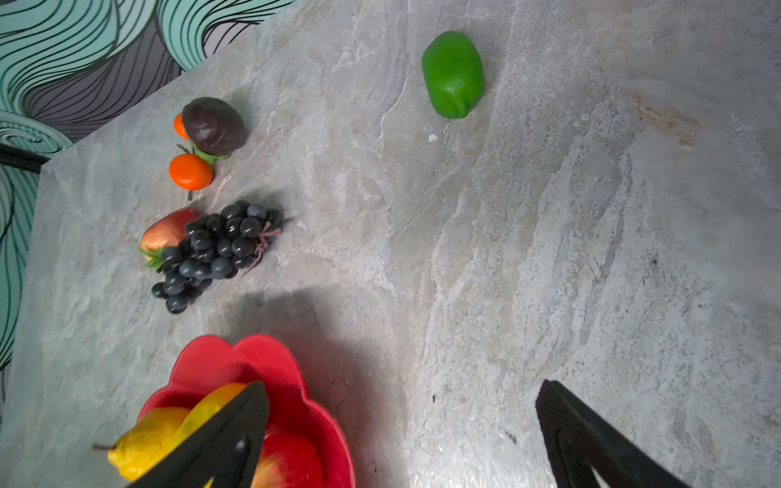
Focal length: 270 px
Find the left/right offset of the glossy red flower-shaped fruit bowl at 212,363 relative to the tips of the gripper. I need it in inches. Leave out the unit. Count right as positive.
-7.0
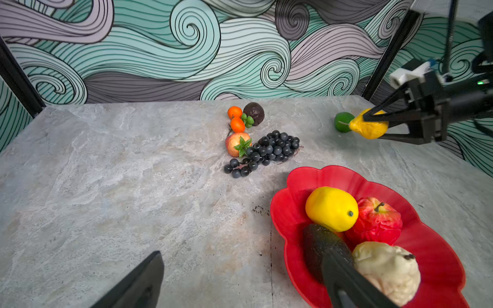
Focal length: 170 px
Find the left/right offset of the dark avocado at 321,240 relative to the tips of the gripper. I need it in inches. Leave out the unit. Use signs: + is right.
4.2
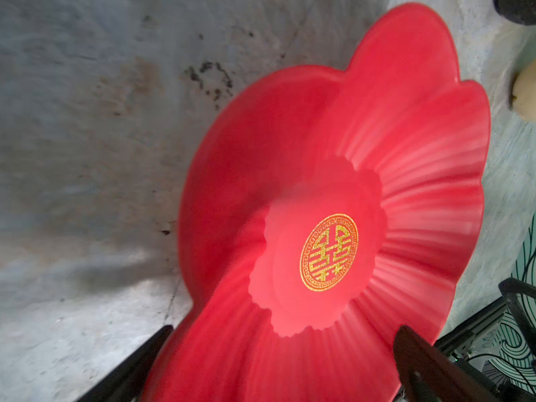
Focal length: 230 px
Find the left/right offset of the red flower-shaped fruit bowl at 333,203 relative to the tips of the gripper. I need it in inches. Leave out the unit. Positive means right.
1.4
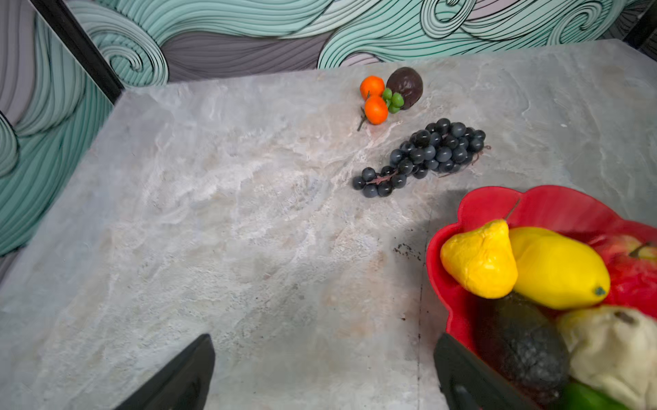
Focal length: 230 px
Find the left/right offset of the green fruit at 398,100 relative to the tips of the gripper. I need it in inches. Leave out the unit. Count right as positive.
5.1
